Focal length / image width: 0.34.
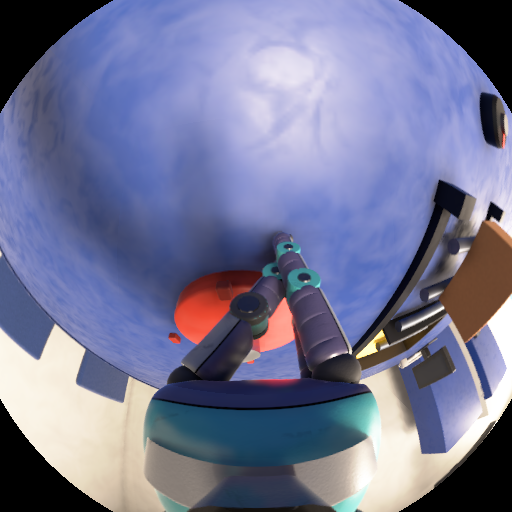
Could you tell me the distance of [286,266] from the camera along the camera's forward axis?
0.086m

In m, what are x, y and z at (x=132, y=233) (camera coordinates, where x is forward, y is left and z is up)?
(0.113, 0.096, 0.017)

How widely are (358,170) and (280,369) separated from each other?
1.313ft

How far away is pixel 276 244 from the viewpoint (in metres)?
0.109

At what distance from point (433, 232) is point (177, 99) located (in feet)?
0.790

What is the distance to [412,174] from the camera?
0.092 m

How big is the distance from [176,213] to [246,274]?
70mm

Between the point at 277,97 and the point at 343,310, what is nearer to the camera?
the point at 277,97

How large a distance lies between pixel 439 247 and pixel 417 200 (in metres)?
0.113

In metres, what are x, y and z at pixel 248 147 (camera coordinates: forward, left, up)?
(0.086, 0.004, 0.061)

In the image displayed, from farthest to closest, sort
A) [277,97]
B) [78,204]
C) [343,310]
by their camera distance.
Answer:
[343,310]
[78,204]
[277,97]

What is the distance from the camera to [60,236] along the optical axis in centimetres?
10.2

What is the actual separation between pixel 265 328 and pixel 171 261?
0.096 metres

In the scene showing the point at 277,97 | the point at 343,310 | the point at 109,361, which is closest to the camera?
the point at 277,97

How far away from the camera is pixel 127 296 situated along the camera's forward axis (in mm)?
159

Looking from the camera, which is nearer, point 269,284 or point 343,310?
point 269,284

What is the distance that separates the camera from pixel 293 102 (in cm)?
6.9

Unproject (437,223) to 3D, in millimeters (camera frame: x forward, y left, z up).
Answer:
(108, -183, 33)

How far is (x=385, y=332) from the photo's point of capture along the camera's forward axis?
0.757ft

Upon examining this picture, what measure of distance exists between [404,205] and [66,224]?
310mm

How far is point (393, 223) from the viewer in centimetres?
12.1

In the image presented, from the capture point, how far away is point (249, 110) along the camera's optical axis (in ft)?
0.237

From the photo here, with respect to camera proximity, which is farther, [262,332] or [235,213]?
[235,213]
